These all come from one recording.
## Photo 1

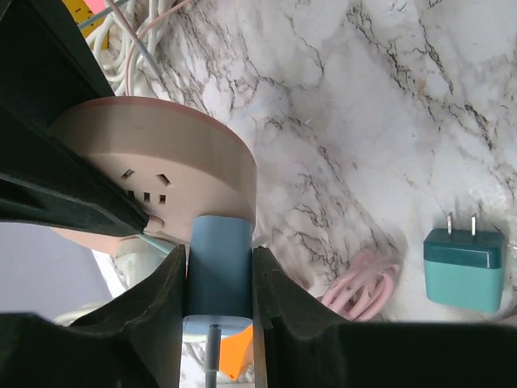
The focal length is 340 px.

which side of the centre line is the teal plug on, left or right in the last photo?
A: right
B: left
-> A
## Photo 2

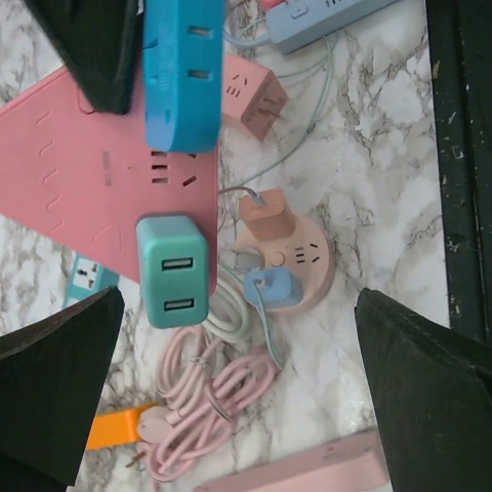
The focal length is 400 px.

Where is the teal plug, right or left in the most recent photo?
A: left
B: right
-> A
